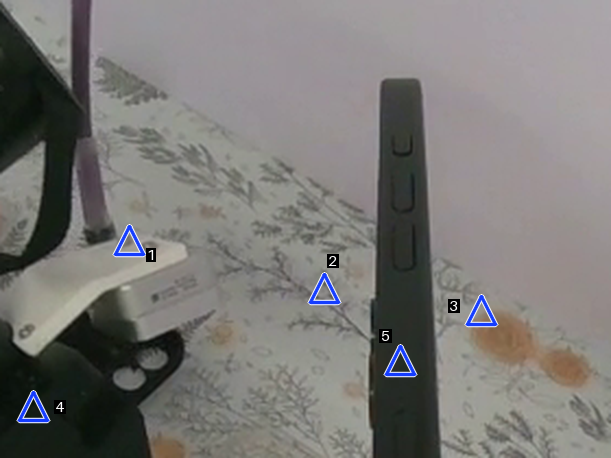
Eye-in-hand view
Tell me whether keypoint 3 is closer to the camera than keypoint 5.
no
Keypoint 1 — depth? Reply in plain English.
Keypoint 1 sits 0.372 metres from the camera.
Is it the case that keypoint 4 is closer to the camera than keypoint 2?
yes
